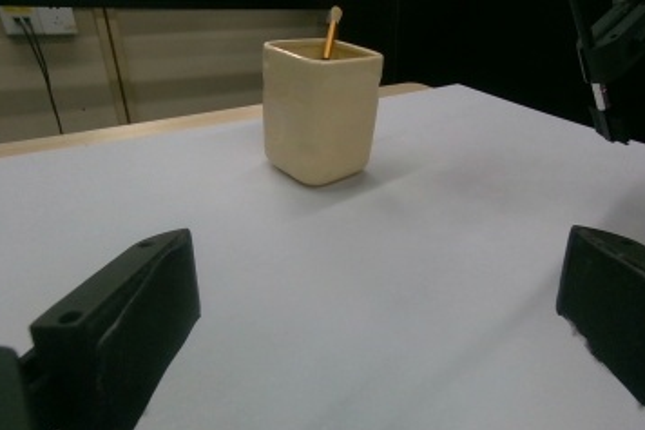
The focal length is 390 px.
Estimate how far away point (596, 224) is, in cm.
34.4
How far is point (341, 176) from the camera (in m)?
0.359
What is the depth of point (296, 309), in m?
0.230
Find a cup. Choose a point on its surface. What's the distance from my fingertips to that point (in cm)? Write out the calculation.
Where the fingertips would meet: at (375, 240), depth ≈ 11.2 cm
Cup: at (321, 109), depth ≈ 30.6 cm
Ahead = object depth − fingertip depth = 30.6 − 11.2 = 19.4 cm
Right of the fingertips ≈ -2.3 cm
Down from the fingertips ≈ -9.1 cm
Distance = √(ahead² + right² + down²) = √(19.4² + (-2.3)² + (-9.1)²) = 21.6 cm
